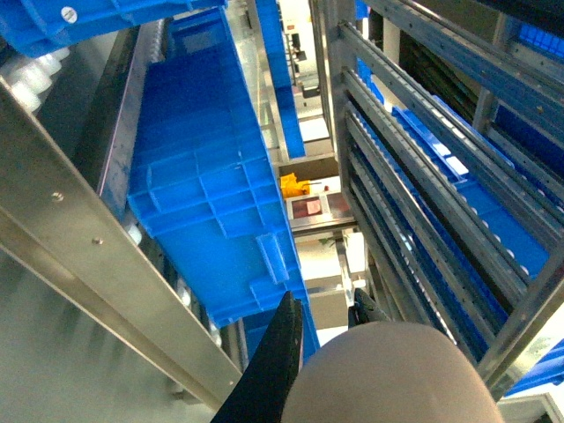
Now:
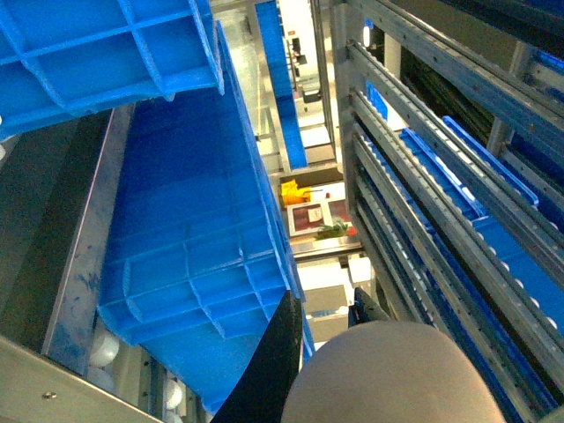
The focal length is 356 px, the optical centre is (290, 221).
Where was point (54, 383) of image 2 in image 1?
[102, 228]
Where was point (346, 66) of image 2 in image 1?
[338, 44]
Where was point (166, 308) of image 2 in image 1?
[180, 202]
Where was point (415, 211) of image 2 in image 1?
[402, 178]
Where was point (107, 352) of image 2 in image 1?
[134, 237]
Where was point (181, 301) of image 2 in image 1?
[192, 197]
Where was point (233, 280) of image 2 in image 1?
[234, 178]
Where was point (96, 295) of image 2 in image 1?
[127, 184]
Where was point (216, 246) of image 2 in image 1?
[220, 153]
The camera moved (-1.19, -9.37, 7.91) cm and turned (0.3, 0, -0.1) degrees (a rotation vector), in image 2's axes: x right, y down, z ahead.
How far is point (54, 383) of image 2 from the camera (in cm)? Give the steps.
In image 1: (102, 228)
Lens distortion: small
Corrected for the turn = (102, 228) rotated by (-0.3, 0, 0.1) degrees = (102, 230)
Parallax in y = 230 - 383 = -153 px
Pixels from centre = 230 - 221 = 9 px
Depth = (focal length × move down - pixels from centre × move ahead) / parallax = (356 × (-9.37) - 9 × 7.91) / (-153) = (-3335.72 - 71.19) / (-153) = -3406.91 / (-153) = 22.3 cm
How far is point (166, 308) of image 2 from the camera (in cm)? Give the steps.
In image 1: (180, 202)
Lens distortion: small
Corrected for the turn = (180, 202) rotated by (-0.3, 0, 0.1) degrees = (180, 204)
Parallax in y = 204 - 308 = -104 px
Pixels from centre = 204 - 221 = -17 px
Depth = (focal length × move down - pixels from centre × move ahead) / parallax = (356 × (-9.37) - (-17) × 7.91) / (-104) = (-3335.72 - (-134.47)) / (-104) = -3201.25 / (-104) = 30.8 cm
